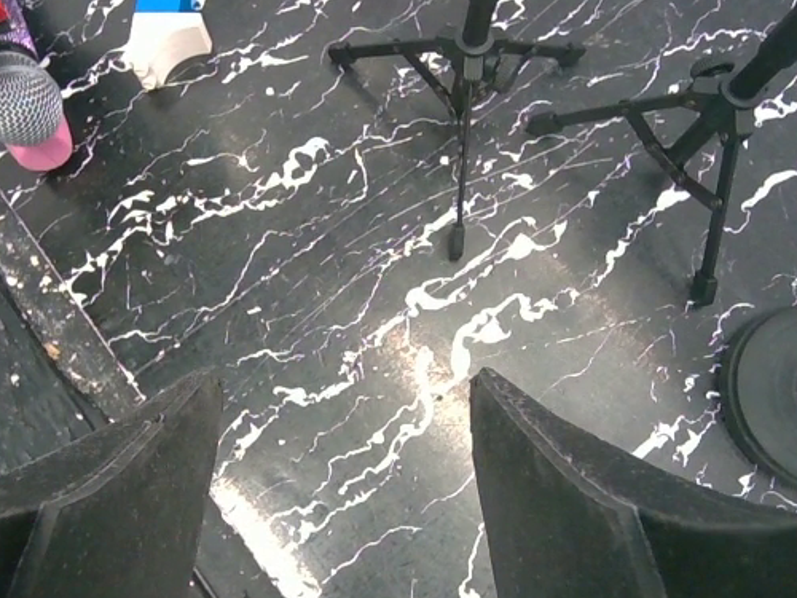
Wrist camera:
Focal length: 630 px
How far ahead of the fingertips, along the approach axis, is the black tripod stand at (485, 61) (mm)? 260 millimeters
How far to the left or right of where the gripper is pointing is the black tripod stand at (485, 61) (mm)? 80 millimeters right
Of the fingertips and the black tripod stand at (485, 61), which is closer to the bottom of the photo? the fingertips
